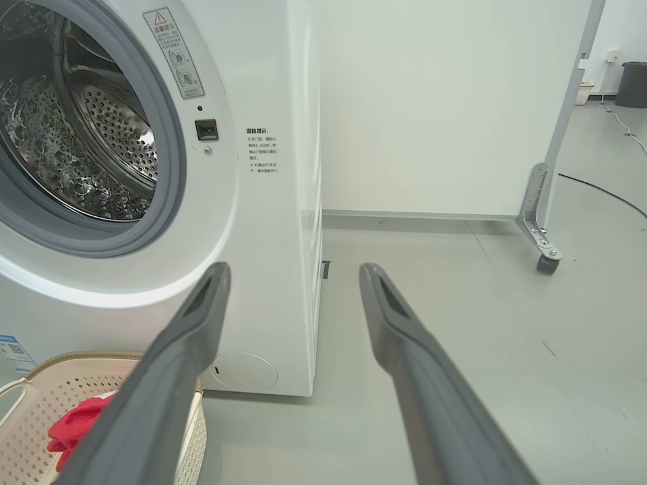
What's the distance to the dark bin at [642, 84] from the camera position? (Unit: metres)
2.386 m.
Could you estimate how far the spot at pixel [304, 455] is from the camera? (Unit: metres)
0.492 m.
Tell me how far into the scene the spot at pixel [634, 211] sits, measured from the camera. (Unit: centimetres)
115.6 cm.
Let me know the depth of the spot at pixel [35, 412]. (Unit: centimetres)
42.1 cm.
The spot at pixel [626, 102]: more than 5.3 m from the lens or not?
No.
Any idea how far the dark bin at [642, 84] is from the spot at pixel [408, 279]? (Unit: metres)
2.730 m.
